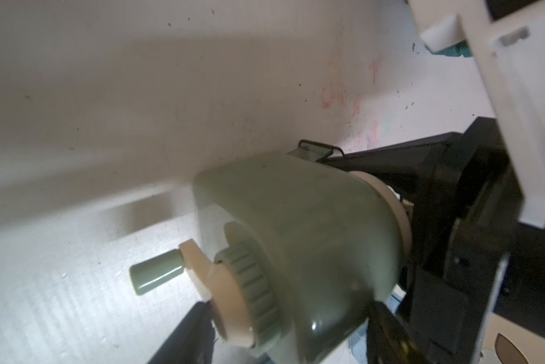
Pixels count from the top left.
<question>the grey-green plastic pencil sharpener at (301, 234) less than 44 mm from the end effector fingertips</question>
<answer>yes</answer>
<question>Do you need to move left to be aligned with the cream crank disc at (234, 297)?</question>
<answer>yes</answer>
